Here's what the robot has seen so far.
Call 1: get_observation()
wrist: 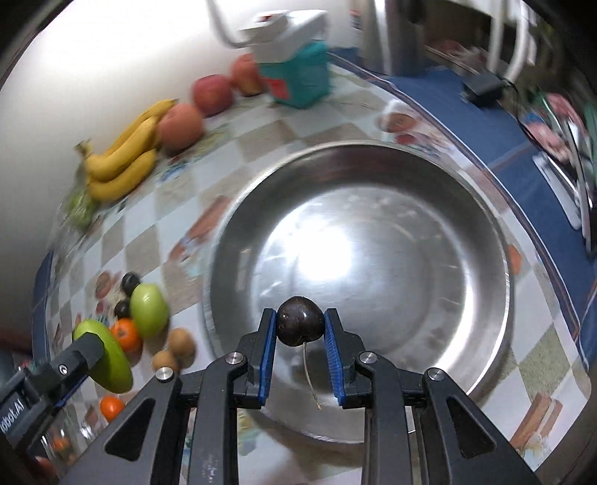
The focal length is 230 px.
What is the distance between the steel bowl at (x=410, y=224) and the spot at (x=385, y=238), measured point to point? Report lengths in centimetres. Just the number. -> 2.7
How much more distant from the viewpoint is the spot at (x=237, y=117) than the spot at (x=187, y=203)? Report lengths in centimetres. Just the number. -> 4.6
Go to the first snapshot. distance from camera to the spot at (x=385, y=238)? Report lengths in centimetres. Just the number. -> 17.4
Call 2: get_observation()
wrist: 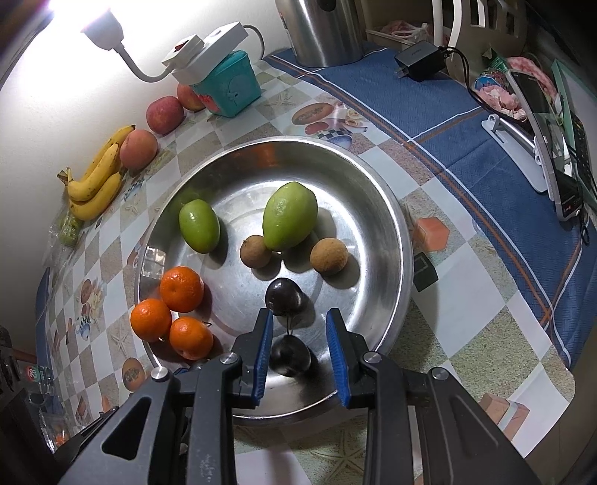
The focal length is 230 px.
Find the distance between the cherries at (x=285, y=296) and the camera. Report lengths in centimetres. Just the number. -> 15.0
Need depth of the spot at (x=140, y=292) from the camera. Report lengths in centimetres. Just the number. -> 17.4
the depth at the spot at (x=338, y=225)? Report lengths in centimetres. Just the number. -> 17.7
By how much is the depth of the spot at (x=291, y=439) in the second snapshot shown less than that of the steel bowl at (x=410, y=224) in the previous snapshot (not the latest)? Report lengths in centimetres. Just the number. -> 4.3
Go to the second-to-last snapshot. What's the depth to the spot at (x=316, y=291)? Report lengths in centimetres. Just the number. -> 17.2
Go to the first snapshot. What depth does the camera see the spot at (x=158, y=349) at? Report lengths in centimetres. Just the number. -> 18.4
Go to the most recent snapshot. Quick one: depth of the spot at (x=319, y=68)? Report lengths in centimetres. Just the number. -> 27.9
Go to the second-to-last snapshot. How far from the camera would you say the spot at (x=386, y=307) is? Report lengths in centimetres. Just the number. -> 15.6
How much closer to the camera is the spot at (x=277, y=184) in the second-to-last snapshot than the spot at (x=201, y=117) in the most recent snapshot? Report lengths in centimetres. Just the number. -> 12.0
